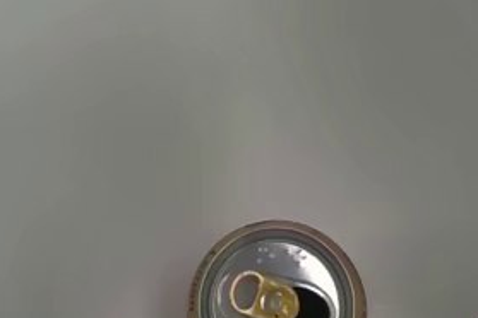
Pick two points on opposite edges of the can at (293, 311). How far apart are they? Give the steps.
Real span ≈ 6.2 cm
Opposite edges: (189, 311), (365, 311)
Span in the image = 365 - 189 = 176 px
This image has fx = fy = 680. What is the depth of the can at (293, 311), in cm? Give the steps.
Distance from the camera = focal length · real span / span in the image = 680 · 6.2 / 176 = 24.0 cm
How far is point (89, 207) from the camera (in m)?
0.380
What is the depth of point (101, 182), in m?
0.385
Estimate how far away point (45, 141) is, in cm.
39.6
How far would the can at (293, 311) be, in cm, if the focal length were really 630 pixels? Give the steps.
Distance from the camera = focal length · real span / span in the image = 630 · 6.2 / 176 = 22.2 cm
